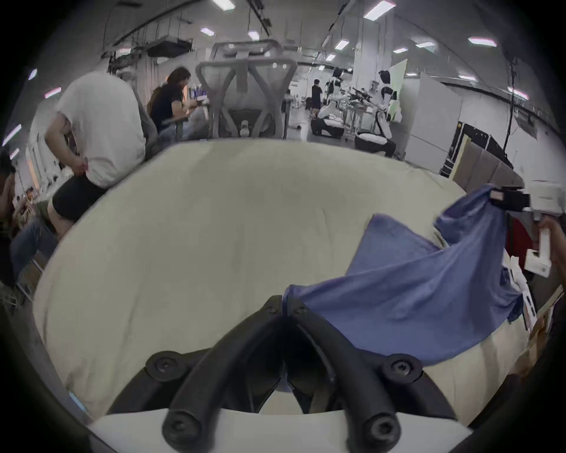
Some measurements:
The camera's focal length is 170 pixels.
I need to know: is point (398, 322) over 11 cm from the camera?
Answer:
yes
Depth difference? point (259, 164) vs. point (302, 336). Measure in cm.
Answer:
about 48.3 cm
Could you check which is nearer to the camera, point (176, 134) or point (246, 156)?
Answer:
point (246, 156)
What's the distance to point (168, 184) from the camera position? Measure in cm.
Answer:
about 45.1 cm
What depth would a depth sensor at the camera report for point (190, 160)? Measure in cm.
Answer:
about 60.4 cm
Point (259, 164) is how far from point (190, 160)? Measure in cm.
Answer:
about 31.5 cm
